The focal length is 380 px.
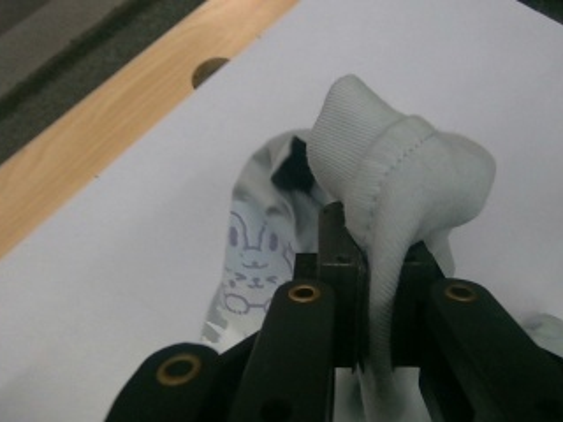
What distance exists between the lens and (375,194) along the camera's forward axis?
0.09 m

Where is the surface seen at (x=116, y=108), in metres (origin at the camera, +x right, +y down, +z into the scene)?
(-0.163, -0.103, 0.398)

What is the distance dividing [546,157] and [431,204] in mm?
279

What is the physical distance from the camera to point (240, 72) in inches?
14.46

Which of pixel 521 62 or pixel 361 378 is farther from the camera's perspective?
pixel 521 62

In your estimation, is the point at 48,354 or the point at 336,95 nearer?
the point at 336,95

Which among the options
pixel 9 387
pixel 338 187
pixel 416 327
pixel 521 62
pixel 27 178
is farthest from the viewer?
pixel 27 178

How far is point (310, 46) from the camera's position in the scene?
36.7 cm

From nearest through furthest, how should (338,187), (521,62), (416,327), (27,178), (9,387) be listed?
(416,327) → (338,187) → (9,387) → (521,62) → (27,178)

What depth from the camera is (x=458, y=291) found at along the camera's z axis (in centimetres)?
7.3

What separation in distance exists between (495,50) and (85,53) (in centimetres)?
124.6

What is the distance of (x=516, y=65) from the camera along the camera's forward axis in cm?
32.8

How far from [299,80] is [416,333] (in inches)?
12.30

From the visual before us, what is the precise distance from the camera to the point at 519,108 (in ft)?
1.03

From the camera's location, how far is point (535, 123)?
0.31 metres

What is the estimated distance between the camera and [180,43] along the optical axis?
418mm

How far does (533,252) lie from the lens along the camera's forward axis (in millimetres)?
271

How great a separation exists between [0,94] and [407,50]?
4.228 feet

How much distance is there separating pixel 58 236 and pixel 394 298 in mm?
325

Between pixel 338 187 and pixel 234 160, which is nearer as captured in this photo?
pixel 338 187

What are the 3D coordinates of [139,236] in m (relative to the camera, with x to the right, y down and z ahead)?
(-0.114, 0.021, 0.323)

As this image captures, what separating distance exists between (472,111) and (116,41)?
4.029 ft

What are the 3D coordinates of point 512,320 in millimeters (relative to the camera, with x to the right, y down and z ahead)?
(39, 19, 61)
